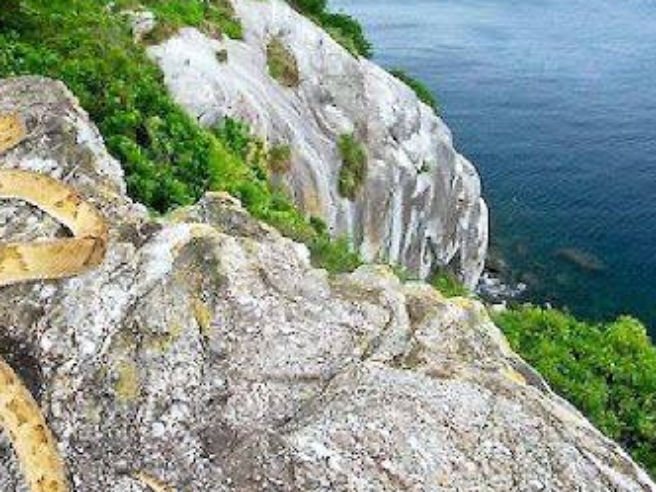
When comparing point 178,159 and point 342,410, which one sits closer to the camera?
point 342,410

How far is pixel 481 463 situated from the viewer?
749 centimetres

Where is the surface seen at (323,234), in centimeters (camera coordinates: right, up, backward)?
(-19, 38, -2438)

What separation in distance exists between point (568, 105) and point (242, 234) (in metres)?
70.1

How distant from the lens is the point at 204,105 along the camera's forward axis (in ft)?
86.2

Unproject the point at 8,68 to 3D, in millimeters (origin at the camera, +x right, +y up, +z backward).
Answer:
(-7877, 4393, -18305)

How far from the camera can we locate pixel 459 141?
227 ft

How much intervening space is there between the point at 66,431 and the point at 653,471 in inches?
836

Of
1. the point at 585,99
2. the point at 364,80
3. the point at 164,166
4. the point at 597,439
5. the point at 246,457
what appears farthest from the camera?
the point at 585,99

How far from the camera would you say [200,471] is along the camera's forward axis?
278 inches

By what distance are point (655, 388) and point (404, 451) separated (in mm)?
21202

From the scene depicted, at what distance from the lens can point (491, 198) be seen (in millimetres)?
62680

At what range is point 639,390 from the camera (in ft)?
85.2

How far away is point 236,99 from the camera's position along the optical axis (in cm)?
2785

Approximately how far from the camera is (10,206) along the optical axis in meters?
9.43

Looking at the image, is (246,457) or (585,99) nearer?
(246,457)

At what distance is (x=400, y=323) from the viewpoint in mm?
9550

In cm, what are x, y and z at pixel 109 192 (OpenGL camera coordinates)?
(-296, 72, -1015)

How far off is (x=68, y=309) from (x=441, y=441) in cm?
414

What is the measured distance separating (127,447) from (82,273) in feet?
7.46

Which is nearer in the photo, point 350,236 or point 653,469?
point 653,469

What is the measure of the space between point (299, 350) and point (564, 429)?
293cm

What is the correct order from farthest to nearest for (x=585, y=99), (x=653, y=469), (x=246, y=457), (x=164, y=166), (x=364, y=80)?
(x=585, y=99)
(x=364, y=80)
(x=653, y=469)
(x=164, y=166)
(x=246, y=457)
